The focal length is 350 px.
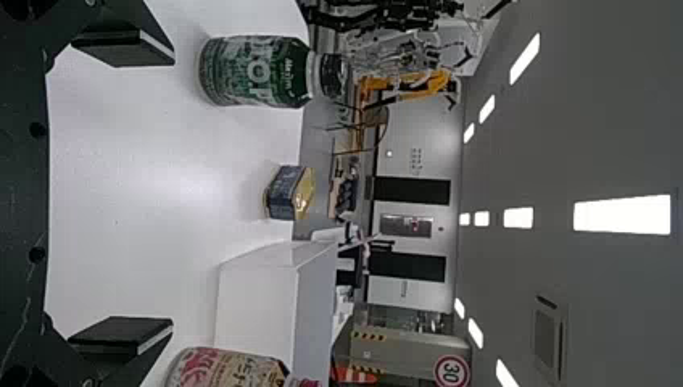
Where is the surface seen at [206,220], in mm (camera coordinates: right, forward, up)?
(-137, 354, -28)

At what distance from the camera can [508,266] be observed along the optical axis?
18.393ft

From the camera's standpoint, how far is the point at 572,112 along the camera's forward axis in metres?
3.78

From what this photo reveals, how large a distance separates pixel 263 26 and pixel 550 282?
4508mm

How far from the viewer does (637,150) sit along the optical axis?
2.66m

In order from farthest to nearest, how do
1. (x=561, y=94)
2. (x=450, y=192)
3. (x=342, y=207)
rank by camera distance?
(x=450, y=192) > (x=342, y=207) > (x=561, y=94)

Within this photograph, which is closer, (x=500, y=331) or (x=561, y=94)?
(x=561, y=94)

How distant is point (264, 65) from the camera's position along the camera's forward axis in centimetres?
30.5

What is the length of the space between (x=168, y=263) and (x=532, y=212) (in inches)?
206.30

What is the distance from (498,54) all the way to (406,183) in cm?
402.2

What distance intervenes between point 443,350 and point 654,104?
6938 millimetres

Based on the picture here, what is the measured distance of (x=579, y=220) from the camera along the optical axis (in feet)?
11.07

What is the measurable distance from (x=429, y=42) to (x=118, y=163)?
424.8cm

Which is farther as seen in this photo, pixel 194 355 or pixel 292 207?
pixel 292 207

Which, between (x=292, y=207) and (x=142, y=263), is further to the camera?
(x=292, y=207)

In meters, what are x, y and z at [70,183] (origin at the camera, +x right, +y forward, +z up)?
(-0.162, 0.205, 0.005)

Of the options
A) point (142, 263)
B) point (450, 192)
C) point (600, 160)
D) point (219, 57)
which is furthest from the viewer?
point (450, 192)

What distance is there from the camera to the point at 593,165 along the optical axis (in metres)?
3.27

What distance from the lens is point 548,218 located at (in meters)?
4.18

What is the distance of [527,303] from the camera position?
4.61 meters

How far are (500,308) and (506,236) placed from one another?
122.6 cm

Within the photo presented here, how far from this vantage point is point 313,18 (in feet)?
10.30

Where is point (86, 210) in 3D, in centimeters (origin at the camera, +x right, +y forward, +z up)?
(-16.0, 21.6, -1.1)
